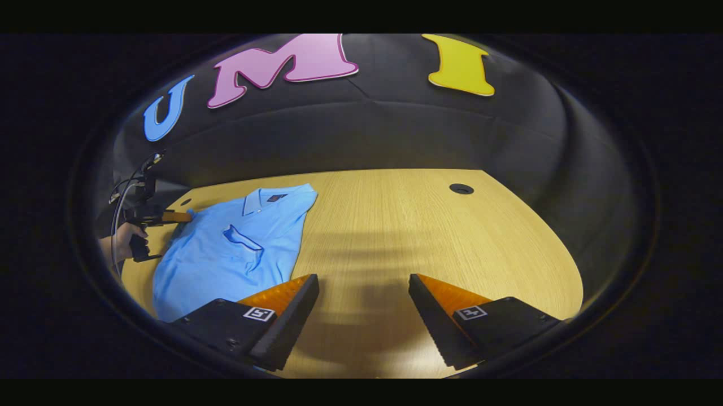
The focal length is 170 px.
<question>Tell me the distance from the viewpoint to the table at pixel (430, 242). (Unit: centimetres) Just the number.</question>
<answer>21.2</answer>
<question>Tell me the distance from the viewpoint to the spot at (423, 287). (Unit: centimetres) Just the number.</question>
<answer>11.3</answer>
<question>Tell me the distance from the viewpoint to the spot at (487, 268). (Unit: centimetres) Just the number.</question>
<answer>15.9</answer>
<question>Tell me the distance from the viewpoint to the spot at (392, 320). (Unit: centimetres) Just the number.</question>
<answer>13.1</answer>
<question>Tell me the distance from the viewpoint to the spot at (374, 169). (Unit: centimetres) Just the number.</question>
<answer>45.8</answer>
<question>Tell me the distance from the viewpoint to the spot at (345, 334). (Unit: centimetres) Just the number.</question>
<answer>11.9</answer>
